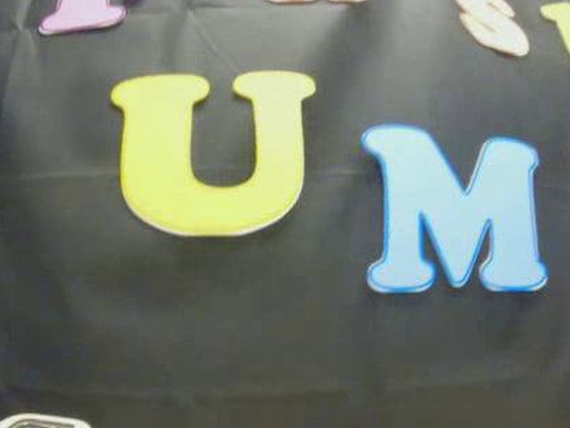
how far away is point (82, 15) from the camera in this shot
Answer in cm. 80.4 cm
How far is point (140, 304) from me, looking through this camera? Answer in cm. 66.6 cm
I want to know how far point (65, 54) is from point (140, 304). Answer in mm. 584 mm
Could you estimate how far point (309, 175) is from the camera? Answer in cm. 74.3 cm
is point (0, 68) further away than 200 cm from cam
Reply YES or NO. NO
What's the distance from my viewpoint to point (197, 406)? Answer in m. 0.648 m
